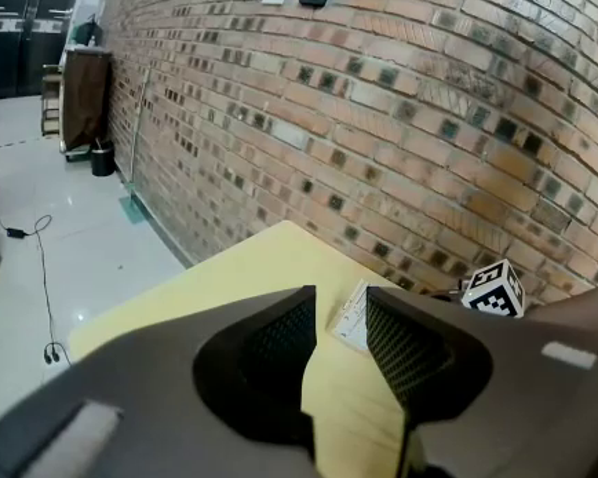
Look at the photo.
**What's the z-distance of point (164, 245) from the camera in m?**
1.401 meters

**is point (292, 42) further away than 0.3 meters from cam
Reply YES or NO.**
YES

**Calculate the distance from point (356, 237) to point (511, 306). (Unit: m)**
0.426 meters

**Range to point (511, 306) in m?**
0.186 meters

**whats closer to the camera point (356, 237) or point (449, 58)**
point (449, 58)

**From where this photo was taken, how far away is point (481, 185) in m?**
0.351 meters

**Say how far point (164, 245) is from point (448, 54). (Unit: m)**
1.767 meters

